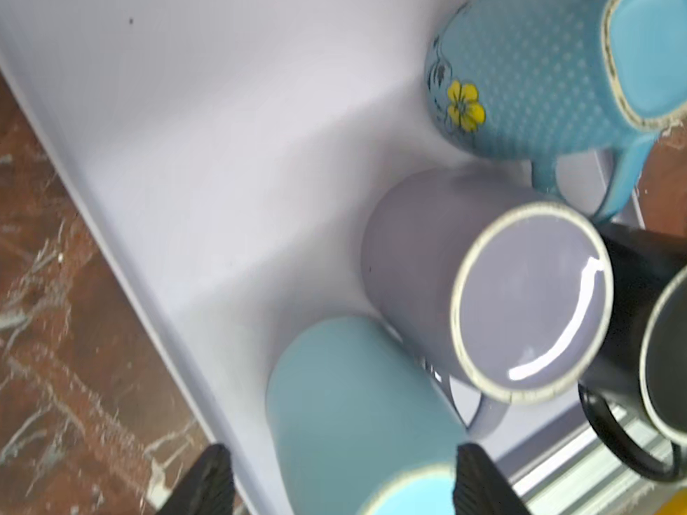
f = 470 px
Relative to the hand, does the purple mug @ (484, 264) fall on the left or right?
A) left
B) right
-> B
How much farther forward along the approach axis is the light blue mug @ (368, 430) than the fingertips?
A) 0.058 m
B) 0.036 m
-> A
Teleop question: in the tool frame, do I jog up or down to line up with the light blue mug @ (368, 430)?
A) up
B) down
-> B
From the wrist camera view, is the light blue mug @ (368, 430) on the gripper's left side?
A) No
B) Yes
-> A
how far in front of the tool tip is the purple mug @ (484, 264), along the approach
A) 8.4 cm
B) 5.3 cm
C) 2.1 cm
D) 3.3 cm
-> A
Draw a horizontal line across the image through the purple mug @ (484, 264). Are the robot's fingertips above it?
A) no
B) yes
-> A
